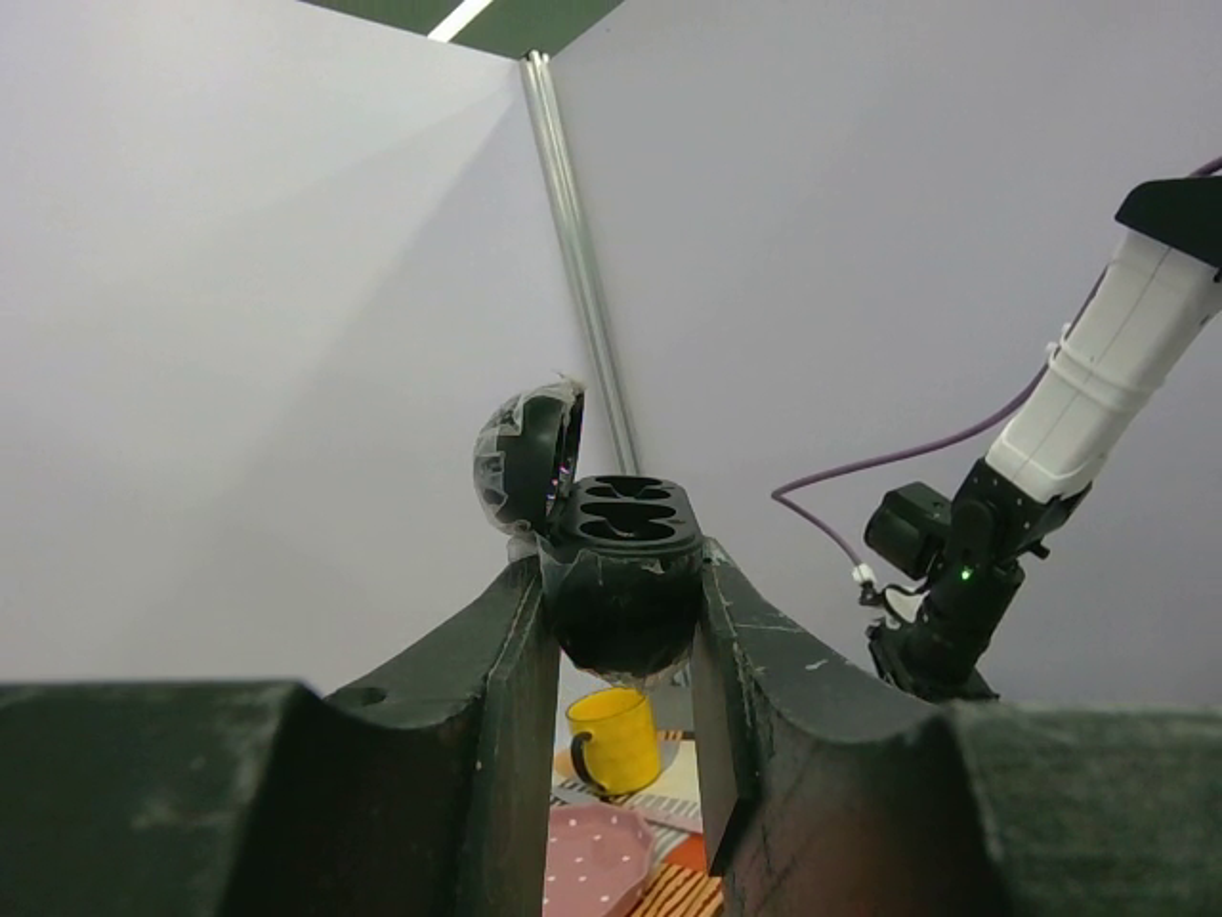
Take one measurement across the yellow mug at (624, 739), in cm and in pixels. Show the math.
Physical size ≈ 9.0 cm
Endpoints: (572, 750), (656, 733)
Size in pixels = √((656 − 572)² + (750 − 733)²) = 86 px
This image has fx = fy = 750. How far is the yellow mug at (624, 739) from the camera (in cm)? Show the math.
Distance = focal length × physical size ÷ size in pixels = 750 × 9.0 ÷ 86 = 78.5 cm
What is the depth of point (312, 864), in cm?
4.0
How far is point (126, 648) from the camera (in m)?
0.625
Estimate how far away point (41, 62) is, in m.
0.631
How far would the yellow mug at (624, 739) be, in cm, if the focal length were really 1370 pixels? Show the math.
Distance = focal length × physical size ÷ size in pixels = 1370 × 9.0 ÷ 86 = 143.4 cm
